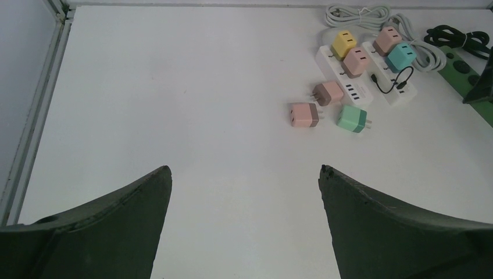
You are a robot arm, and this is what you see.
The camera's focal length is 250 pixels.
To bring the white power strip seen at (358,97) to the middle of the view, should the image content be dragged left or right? left
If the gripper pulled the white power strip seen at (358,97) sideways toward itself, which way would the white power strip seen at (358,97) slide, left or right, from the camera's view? left
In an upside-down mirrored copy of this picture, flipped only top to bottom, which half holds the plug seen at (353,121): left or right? right
